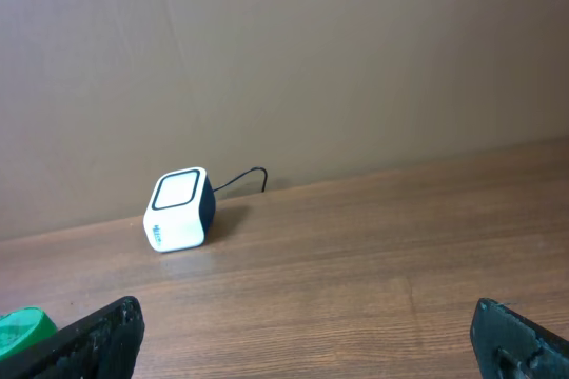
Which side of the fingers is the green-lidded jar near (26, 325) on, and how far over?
9.7 in to the left.
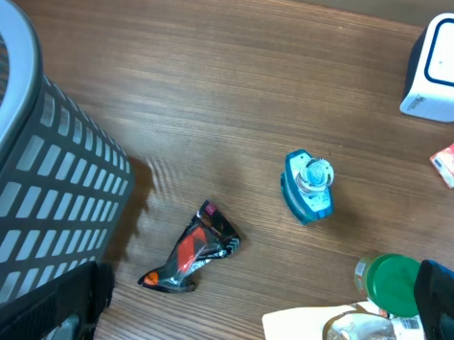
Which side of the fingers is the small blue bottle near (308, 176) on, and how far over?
1.7 in to the right.
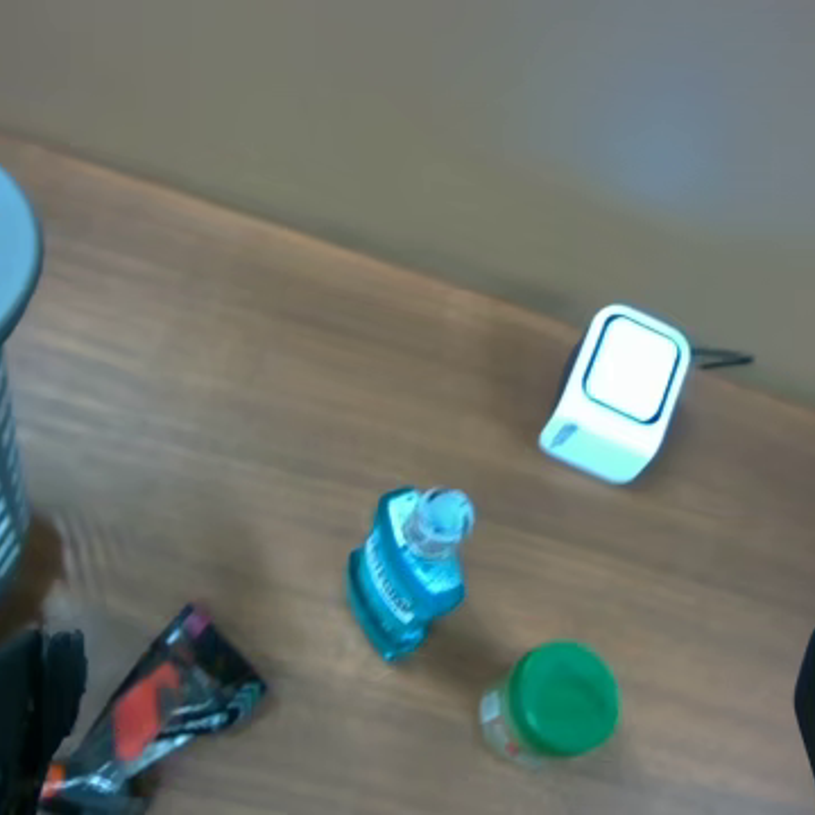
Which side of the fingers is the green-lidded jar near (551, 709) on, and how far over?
2.8 in to the right.
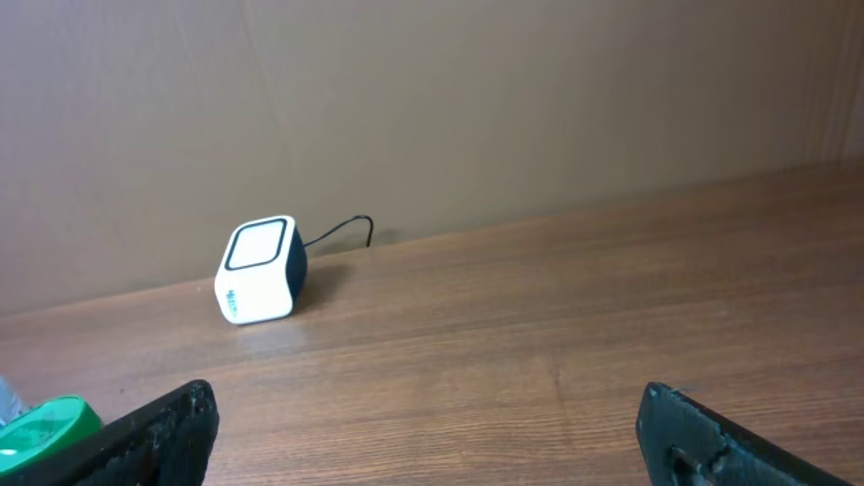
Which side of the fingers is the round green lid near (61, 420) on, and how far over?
9.8 in to the left.
